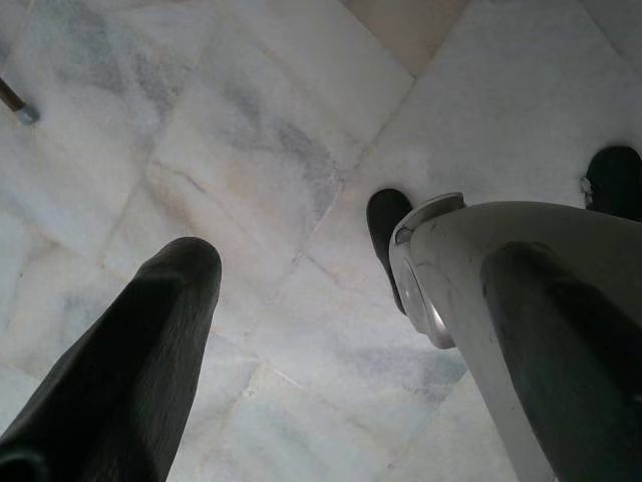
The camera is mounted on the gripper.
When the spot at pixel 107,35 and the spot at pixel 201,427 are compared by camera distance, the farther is the spot at pixel 201,427.
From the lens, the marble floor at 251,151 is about 22.7 inches away.
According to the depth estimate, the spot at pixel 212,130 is 22.6 inches from the camera.
